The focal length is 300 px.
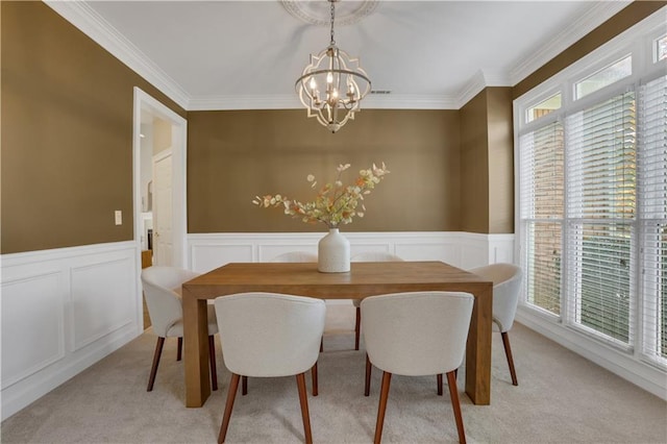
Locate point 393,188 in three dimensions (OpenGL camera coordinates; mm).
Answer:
(808, 457, -4109)

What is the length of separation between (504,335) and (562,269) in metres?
1.21

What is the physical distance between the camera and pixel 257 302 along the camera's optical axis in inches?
55.7

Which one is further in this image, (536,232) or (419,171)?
(419,171)

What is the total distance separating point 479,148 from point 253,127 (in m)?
2.85

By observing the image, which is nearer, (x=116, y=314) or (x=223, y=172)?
(x=116, y=314)

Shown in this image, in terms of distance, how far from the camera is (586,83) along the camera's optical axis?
2551 millimetres

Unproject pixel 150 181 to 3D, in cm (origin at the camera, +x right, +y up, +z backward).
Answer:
(-334, 73, -556)

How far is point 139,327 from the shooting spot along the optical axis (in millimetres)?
2990

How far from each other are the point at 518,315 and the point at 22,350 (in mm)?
4218

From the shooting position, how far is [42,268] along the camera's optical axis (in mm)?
2004

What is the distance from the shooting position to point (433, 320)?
144cm

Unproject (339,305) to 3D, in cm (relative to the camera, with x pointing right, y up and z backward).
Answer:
(7, -110, -398)

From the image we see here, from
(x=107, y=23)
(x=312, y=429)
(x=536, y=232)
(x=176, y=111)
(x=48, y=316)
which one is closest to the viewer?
(x=312, y=429)

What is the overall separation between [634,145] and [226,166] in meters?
4.03

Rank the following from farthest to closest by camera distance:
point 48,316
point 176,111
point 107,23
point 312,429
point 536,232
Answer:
point 176,111 → point 536,232 → point 107,23 → point 48,316 → point 312,429

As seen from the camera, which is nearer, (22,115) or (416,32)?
(22,115)

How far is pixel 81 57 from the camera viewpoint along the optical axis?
2.36 metres

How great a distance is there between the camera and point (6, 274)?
1789 mm

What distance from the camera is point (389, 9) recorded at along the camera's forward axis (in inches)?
89.9

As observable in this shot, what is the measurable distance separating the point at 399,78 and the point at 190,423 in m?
3.62

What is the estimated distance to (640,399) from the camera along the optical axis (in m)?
1.90

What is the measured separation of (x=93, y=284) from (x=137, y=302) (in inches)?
24.7
